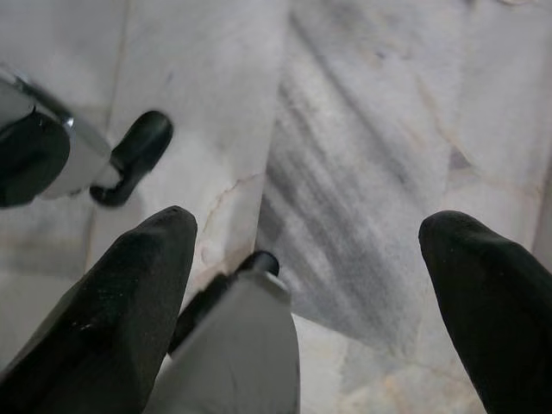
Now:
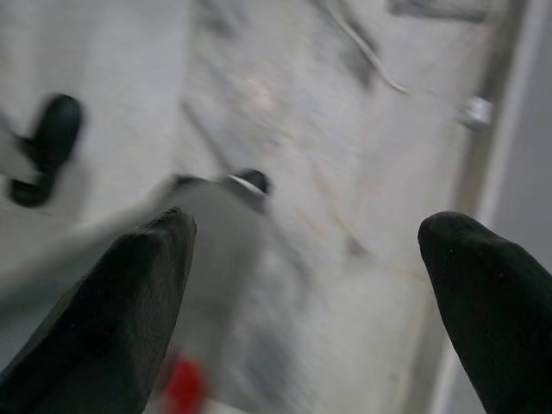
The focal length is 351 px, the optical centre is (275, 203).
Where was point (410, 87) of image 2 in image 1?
out of view
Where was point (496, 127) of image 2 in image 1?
out of view
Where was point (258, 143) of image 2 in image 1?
[363, 55]
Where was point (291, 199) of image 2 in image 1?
[395, 110]
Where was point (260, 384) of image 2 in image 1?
[363, 305]
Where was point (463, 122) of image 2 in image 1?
out of view
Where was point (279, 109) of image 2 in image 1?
[383, 22]
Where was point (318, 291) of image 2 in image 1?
[423, 205]
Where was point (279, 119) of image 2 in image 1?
[383, 31]
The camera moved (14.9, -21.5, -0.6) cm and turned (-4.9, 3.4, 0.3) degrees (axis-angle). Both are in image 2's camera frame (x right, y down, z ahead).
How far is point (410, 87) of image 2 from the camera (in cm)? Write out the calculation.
Match in image 1: out of view, so can't triangulate
Depth by eye ≈ 61.5 cm
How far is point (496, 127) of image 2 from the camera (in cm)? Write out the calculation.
Match in image 1: out of view, so can't triangulate
Depth by eye ≈ 55.7 cm
